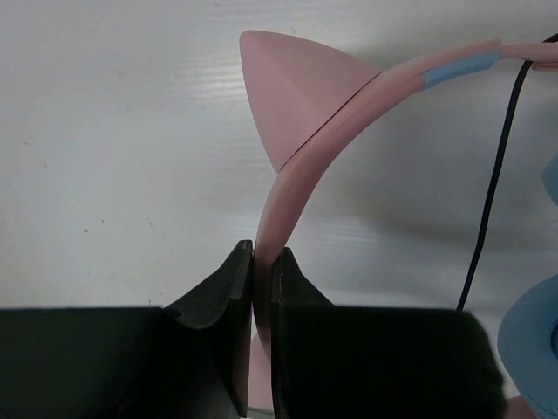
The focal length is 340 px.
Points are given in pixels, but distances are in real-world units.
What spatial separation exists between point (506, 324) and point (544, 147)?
0.12 meters

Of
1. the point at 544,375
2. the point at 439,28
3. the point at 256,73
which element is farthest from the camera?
the point at 439,28

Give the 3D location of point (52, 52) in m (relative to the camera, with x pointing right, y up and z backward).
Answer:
(-0.180, 0.127, -0.270)

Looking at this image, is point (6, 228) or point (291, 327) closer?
point (291, 327)

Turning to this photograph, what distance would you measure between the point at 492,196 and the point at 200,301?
0.22 m

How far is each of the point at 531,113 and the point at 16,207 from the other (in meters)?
0.44

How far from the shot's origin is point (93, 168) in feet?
0.98

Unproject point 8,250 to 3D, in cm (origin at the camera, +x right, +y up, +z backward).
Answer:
(-29.5, -4.2, -36.9)

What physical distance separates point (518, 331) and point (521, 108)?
0.13 meters

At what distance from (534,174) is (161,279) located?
0.31 meters

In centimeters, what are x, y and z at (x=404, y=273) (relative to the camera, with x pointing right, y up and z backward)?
(9.5, -4.6, -26.0)

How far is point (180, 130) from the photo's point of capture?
266 mm

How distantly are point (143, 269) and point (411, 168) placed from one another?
255mm

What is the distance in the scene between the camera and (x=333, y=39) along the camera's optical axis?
8.51 inches

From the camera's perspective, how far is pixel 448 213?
23.6cm

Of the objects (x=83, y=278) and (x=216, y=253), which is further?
(x=83, y=278)

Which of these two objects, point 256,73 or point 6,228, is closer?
point 256,73

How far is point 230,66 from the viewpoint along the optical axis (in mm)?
239

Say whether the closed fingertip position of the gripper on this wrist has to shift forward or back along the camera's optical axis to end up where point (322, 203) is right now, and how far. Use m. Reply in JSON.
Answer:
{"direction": "forward", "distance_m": 0.108}

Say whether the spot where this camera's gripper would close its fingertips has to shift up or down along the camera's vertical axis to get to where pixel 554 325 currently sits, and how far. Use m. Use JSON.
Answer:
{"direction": "down", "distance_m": 0.033}

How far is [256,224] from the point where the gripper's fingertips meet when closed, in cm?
12.9

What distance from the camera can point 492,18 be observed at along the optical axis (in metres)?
0.19

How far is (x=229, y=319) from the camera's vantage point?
71 mm

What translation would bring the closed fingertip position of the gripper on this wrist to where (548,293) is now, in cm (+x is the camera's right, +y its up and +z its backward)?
(13.2, -2.1, -0.9)

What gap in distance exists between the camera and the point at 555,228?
0.22 metres

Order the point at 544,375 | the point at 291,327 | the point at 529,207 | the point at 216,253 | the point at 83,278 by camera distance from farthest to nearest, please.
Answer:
the point at 83,278
the point at 216,253
the point at 529,207
the point at 544,375
the point at 291,327

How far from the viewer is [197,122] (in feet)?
0.85
